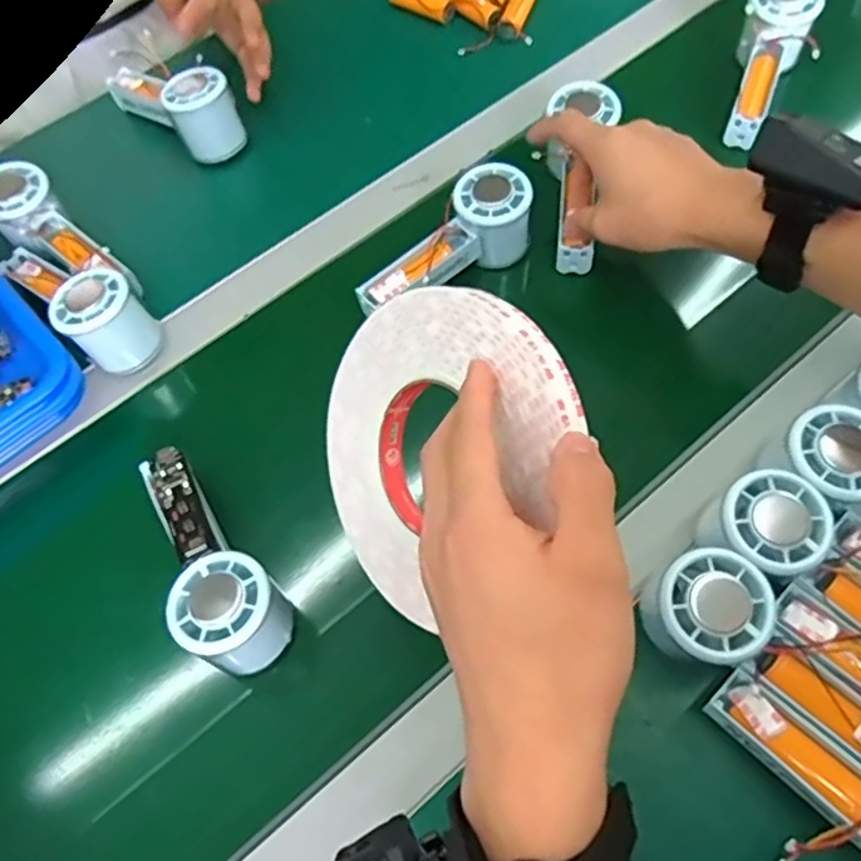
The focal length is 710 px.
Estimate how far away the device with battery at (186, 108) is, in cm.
63.7
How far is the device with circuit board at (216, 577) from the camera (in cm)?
43.7
